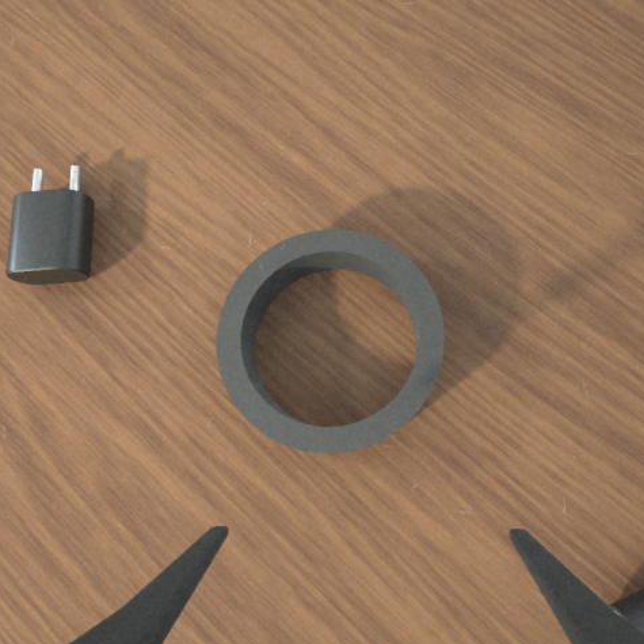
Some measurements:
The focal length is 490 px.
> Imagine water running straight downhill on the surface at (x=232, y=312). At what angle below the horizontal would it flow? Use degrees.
0°.
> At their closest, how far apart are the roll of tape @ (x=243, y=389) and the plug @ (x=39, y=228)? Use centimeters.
7.5 centimeters.
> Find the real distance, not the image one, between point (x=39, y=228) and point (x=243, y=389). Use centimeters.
12.7 centimeters.
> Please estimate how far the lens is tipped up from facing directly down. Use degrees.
16°.
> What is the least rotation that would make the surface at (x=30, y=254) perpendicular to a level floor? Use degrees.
90°.
